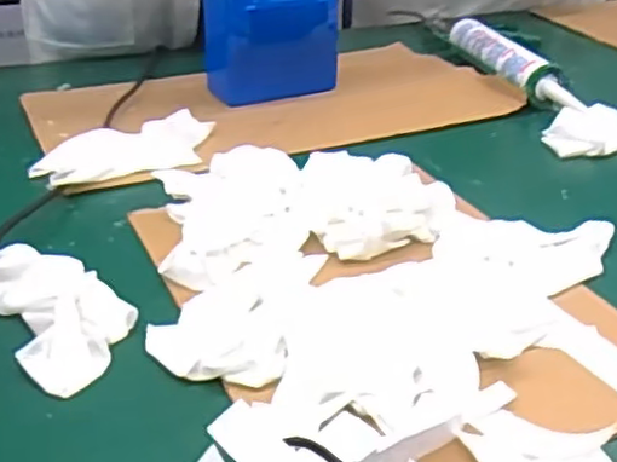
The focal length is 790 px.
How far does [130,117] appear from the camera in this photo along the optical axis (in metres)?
0.798

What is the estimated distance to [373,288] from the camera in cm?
52.5

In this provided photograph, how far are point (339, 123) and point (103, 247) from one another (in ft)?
1.022

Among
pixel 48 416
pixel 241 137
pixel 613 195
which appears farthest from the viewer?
pixel 241 137

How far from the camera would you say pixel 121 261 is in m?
0.590

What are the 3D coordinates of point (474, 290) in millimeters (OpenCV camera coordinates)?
(113, 41, 537)

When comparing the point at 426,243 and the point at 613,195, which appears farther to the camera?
the point at 613,195

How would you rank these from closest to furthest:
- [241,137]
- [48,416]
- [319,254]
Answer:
[48,416]
[319,254]
[241,137]

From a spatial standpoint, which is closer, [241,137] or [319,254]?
[319,254]

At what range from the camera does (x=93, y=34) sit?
0.979 metres

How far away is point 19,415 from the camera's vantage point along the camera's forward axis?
0.450 m

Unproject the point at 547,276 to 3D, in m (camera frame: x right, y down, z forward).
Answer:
(0.169, 0.032, 0.562)

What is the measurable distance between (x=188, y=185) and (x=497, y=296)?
0.957 feet

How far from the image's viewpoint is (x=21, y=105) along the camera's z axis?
0.860 m

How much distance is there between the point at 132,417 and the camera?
1.490 feet

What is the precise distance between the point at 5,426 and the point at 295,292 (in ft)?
0.633

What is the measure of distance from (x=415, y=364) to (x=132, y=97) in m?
0.522

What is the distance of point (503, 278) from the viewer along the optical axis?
0.555 m

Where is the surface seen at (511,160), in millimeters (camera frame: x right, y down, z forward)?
(193, -68, 755)

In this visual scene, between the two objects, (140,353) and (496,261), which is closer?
(140,353)

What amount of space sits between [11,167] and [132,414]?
370 millimetres

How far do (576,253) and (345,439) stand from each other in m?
0.258

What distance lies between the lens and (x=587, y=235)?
1.993 ft
